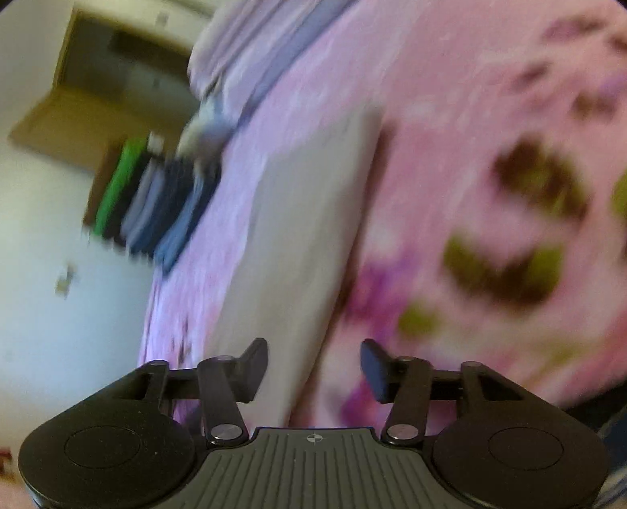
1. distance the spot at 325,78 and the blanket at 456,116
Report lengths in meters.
0.31 m
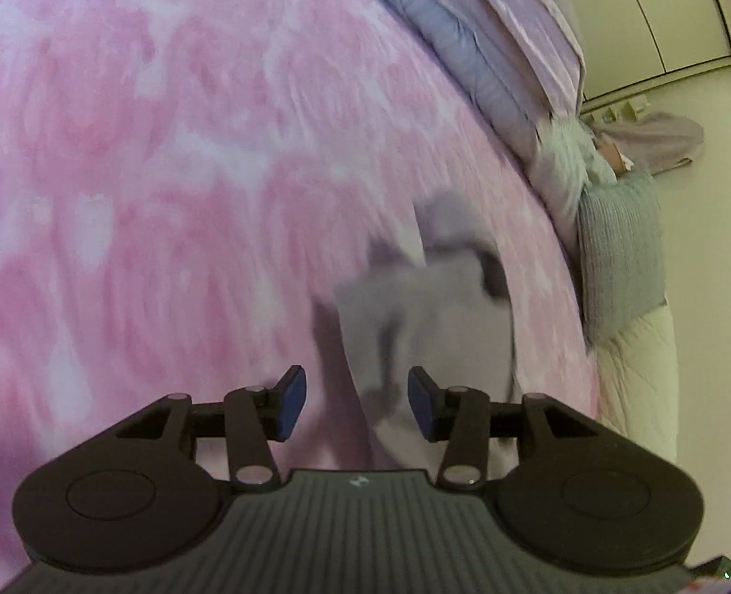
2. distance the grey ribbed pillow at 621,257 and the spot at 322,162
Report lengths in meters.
0.77 m
